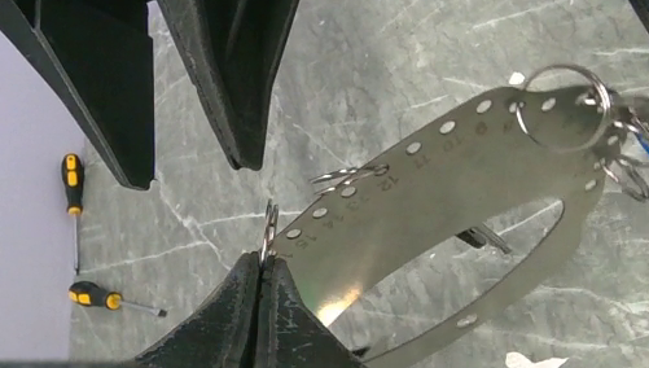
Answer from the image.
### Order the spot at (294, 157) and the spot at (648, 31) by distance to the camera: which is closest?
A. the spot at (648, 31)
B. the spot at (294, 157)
A.

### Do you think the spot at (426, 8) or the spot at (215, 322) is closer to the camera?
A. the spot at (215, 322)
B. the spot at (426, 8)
A.

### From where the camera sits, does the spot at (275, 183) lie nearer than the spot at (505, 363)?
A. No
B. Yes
A.

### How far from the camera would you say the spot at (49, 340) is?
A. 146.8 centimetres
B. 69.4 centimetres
B.

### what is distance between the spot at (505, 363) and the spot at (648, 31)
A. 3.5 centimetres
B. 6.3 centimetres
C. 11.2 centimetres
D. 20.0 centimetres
D.

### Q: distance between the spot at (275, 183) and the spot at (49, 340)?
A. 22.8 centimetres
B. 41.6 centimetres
B.

